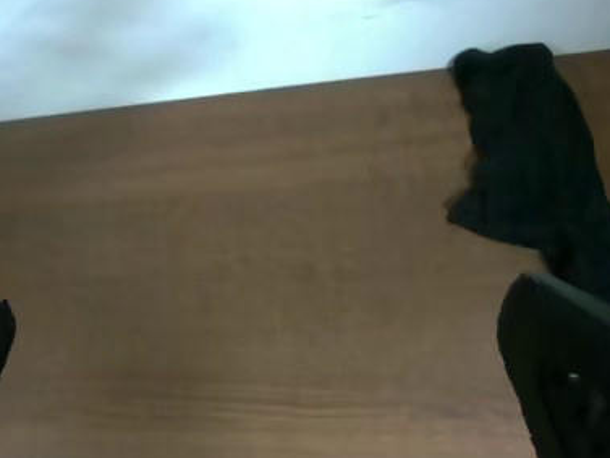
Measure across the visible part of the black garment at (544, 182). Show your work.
True size ~ 16.6 cm
Opposite edges: (452, 222), (595, 161)
Size in the image = sqrt((595 - 452)**2 + (222 - 161)**2) = 155 px
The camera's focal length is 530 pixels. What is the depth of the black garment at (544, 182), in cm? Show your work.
Distance = focal length * true size / size in the image = 530 * 16.6 / 155 = 56.8 cm
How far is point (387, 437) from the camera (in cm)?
51.8
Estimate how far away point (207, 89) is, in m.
0.743
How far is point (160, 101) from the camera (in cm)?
76.7
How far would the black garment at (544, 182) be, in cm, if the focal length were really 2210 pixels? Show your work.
Distance = focal length * true size / size in the image = 2210 * 16.6 / 155 = 236.7 cm
